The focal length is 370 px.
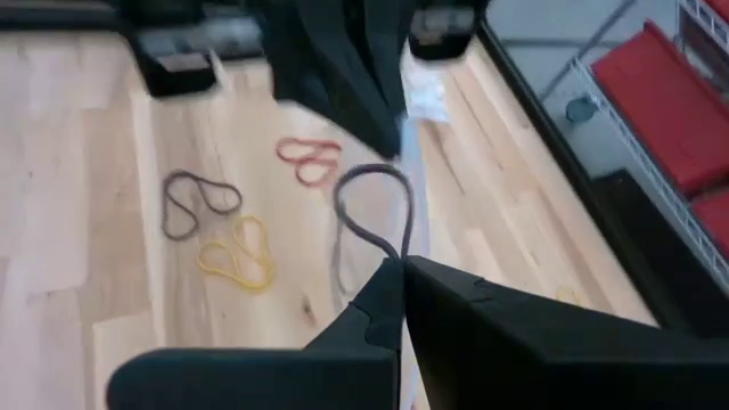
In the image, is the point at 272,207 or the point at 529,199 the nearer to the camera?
the point at 272,207

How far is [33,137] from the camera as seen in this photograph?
1.171ft

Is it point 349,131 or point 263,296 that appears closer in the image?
point 349,131

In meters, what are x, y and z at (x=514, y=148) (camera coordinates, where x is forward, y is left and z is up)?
(0.535, -0.217, 0.084)

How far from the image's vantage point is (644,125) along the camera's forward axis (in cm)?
118.5

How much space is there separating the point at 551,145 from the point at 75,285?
59.8 centimetres

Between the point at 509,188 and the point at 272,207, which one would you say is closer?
the point at 272,207

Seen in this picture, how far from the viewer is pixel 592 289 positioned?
449 millimetres

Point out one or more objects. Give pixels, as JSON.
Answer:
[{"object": "black rubber band", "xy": [370, 211]}]

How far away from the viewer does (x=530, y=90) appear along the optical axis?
0.588 metres

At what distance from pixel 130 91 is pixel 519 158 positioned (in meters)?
0.504

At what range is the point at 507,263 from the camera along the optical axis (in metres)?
0.435

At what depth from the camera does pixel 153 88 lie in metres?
0.173

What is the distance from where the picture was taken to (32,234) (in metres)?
0.317

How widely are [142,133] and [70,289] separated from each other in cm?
17.0

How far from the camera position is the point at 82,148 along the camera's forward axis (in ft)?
1.195

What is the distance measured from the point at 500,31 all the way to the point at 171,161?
2161mm

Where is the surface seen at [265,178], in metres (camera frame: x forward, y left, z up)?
(0.404, 0.109, 0.031)
